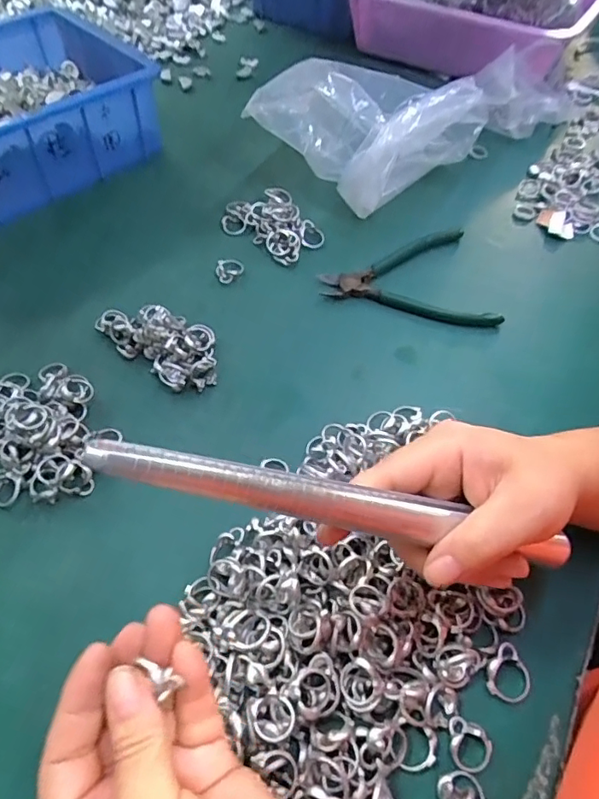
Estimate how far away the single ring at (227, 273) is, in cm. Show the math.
Opposite edges: (214, 270), (244, 270)
Real size ~ 2.6 cm
Size in the image = 244 - 214 = 30 px
Focal length ~ 530 px
Depth = focal length * real size / size in the image = 530 * 2.6 / 30 = 45.9 cm
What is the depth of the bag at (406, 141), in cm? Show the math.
Opposite edges: (243, 116), (570, 99)
Real size ~ 33.5 cm
Size in the image = sqrt((570 - 243)**2 + (116 - 99)**2) = 327 px
Depth = focal length * real size / size in the image = 530 * 33.5 / 327 = 54.3 cm
